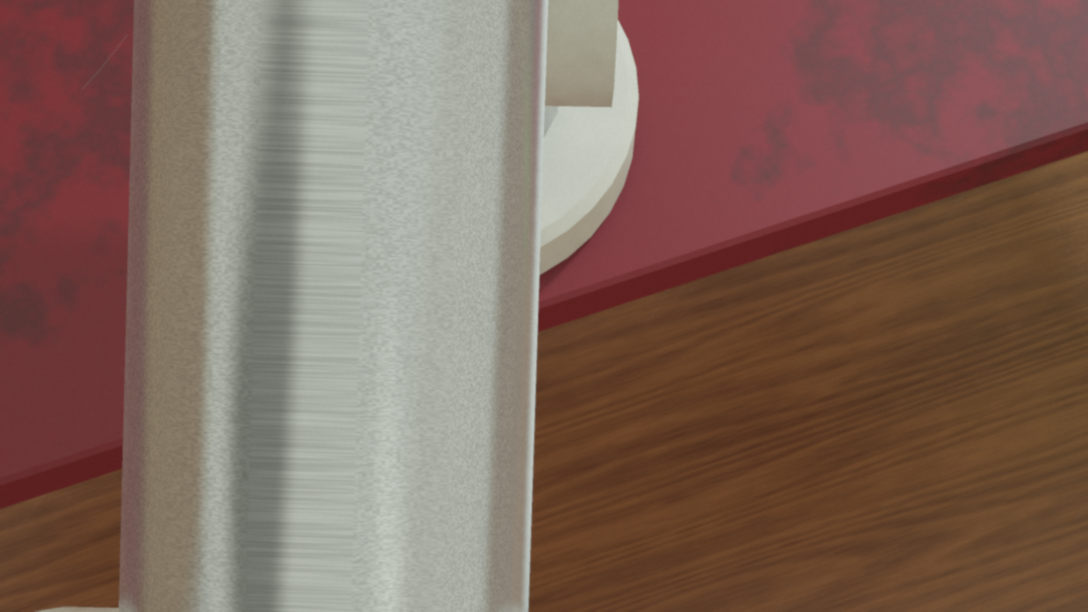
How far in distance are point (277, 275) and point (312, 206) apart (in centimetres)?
1.3

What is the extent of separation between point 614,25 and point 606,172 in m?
0.133

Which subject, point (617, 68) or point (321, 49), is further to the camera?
point (617, 68)

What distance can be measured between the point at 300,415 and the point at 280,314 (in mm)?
18

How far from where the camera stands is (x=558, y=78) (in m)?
0.506

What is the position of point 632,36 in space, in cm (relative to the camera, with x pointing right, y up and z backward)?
(3.4, 10.3, -67.4)

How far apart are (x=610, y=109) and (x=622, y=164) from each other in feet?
0.066

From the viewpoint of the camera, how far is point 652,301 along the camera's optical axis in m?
1.520

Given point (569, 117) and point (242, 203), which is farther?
point (569, 117)

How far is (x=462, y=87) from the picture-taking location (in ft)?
1.013

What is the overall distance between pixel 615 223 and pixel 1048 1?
0.627 feet

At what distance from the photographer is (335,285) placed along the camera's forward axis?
0.990 ft

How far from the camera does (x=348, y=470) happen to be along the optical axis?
0.303 m

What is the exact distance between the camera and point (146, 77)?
12.49 inches

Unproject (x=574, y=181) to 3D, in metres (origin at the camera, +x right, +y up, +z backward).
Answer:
(0.011, 0.044, -0.616)

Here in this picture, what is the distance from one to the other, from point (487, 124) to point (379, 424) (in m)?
0.057

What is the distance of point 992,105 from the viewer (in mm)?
664

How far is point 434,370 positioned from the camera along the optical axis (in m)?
0.308

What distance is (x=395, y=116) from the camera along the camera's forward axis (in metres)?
0.303

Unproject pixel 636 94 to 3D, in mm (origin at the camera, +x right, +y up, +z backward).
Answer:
(33, 76, -631)

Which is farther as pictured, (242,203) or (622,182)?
(622,182)
